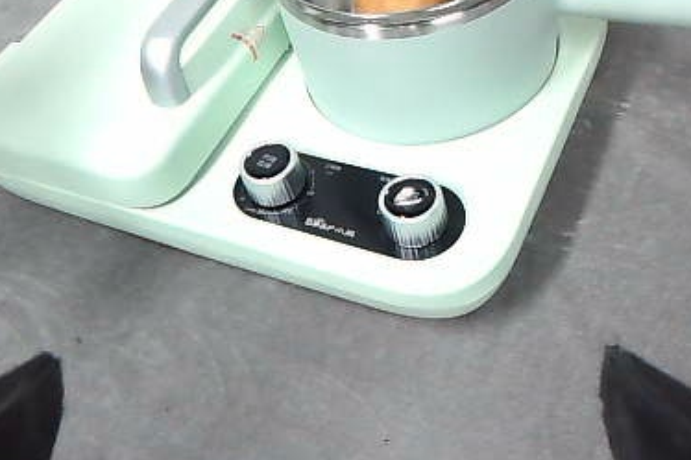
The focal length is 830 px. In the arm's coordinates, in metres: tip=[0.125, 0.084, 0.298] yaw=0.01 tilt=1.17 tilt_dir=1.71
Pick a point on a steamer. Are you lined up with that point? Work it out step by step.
Steamer: at (425, 80)
Going straight down, the gripper lands: below the picture
Gap right in the picture ~ 0.003 m
Gap up in the picture ~ 0.270 m
Picture right, in the arm's axes = (cos(yaw), sin(yaw)) = (cos(0.01), sin(0.01)) = (1.000, 0.010)
Picture up, in the arm's axes = (-sin(yaw), cos(yaw)) = (-0.010, 1.000)
Move = gap right * picture right + gap up * picture up = 0.003 * (1.000, 0.010) + 0.270 * (-0.010, 1.000) = (0.000, 0.270) m
New position = tip + move = (0.125, 0.084) + (0.000, 0.270) = (0.125, 0.354) m
Distance to move = sqrt(0.000**2 + 0.270**2) = 0.270 m
Lined up (within 0.02 m)? 0.270 >= 0.02, so no
